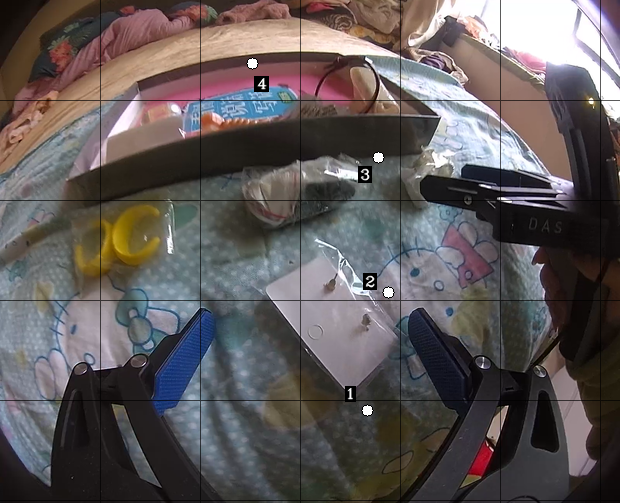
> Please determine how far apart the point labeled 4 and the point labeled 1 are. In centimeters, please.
38.5 centimetres
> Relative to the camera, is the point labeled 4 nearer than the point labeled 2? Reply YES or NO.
NO
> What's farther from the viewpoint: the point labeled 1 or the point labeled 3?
the point labeled 3
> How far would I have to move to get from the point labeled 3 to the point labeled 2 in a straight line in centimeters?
11.7 centimetres
